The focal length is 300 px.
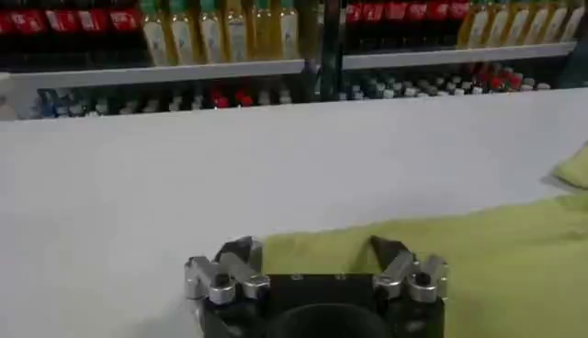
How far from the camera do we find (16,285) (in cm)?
20.1

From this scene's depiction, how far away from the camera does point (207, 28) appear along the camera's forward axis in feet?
2.682

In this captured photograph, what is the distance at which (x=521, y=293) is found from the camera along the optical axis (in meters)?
0.198

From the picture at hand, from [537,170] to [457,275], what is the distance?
0.194 metres

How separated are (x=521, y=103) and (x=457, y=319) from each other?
432 mm

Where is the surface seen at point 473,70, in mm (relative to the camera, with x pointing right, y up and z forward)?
(718, 412, 1209)

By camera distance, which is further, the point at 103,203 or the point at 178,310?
the point at 103,203

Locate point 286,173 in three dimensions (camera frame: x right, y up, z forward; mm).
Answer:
(-9, 0, 309)

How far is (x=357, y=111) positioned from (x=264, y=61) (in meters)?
0.526

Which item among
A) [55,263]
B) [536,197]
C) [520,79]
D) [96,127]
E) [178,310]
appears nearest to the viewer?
[178,310]

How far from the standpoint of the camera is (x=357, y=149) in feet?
1.150

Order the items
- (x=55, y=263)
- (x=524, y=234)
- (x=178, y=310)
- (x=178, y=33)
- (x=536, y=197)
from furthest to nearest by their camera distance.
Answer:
(x=178, y=33), (x=536, y=197), (x=524, y=234), (x=55, y=263), (x=178, y=310)

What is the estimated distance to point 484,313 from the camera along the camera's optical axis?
18.7 centimetres

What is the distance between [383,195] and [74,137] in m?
0.367

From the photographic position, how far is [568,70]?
1.126m

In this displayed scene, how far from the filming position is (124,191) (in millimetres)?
283

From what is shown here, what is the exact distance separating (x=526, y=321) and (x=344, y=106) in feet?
1.108

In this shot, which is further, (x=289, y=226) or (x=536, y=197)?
(x=536, y=197)

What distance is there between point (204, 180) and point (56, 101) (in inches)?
38.38

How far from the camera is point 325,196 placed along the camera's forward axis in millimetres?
280

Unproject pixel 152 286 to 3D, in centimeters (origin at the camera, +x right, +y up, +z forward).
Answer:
(-9.5, -7.6, 20.1)

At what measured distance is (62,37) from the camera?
758 millimetres

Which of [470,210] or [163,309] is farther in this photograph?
[470,210]
